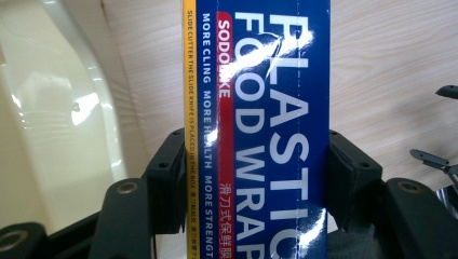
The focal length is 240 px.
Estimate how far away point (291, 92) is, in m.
0.084
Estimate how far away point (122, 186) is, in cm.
6.8
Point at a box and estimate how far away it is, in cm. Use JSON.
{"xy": [256, 41], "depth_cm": 8.2}
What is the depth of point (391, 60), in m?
0.377
